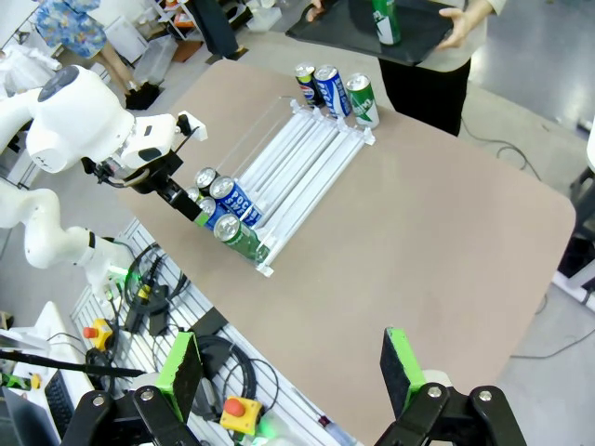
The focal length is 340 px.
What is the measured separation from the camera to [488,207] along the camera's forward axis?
57.6 cm

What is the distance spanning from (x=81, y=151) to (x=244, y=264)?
414mm

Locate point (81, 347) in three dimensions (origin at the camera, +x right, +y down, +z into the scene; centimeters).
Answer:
(-77.7, 41.5, 98.6)

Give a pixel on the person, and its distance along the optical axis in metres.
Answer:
(418, 85), 0.898 metres

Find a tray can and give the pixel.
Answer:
[386, 18]

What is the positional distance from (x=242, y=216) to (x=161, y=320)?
0.461 m

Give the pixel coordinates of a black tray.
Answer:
(324, 25)

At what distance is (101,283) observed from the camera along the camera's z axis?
0.947 m

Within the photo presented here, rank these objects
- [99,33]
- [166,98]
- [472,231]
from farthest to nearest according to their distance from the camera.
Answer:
[166,98] > [99,33] > [472,231]

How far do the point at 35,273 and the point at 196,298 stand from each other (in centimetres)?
292.8

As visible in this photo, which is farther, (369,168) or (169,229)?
(169,229)

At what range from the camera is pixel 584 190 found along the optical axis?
1.205 m

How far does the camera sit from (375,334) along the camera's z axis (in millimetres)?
566

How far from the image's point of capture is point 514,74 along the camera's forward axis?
1.647 m

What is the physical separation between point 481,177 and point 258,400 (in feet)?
2.274

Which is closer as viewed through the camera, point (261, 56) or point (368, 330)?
point (368, 330)

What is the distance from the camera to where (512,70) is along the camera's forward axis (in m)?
1.665

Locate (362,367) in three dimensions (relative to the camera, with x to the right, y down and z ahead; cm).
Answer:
(11.0, 23.6, 55.0)

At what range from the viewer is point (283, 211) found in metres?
0.724

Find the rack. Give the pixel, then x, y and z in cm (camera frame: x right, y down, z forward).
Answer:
(308, 153), at (2.2, -17.9, 76.5)

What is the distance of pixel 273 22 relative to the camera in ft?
8.740
